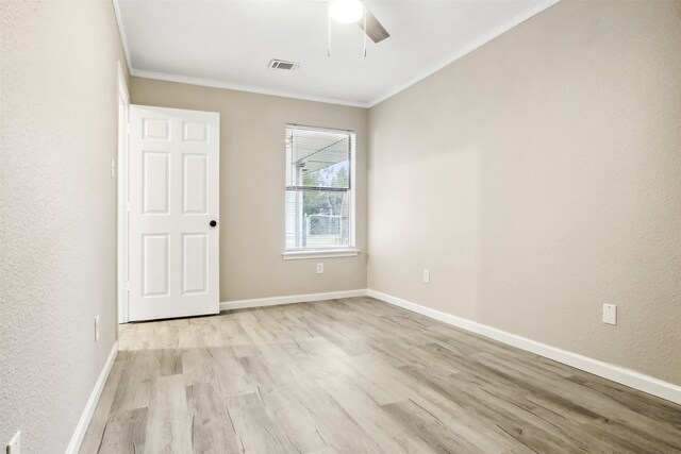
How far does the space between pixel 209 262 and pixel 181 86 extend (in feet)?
5.91

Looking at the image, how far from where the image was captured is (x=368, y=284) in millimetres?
4879

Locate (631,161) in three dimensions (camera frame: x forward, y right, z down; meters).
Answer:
(2.20, 1.63, -0.37)

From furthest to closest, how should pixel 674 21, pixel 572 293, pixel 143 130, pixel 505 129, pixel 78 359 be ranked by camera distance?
pixel 143 130 > pixel 505 129 > pixel 572 293 > pixel 674 21 > pixel 78 359

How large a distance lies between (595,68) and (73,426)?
325cm

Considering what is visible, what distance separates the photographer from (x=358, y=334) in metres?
3.24

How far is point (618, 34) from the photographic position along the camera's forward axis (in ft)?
7.42

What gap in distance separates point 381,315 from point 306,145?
2.14 meters

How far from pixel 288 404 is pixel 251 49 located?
2.82m

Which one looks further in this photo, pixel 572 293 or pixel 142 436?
pixel 572 293

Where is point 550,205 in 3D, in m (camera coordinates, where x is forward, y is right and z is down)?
(2.65, 1.42, -0.14)

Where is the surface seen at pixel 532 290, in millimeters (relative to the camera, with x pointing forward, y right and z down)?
(2773, 1357, 451)

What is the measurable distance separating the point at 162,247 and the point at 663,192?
3.82 m

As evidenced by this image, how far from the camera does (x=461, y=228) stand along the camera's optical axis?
3416mm

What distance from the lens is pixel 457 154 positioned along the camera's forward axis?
11.4 ft

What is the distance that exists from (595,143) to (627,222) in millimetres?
518

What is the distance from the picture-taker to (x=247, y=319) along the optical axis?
3.74 meters

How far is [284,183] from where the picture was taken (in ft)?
14.6

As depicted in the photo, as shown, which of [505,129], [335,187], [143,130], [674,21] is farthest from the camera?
[335,187]

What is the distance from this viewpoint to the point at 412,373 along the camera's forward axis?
2.40 meters

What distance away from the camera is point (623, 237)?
2.24 meters

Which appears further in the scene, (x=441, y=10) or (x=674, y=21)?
(x=441, y=10)
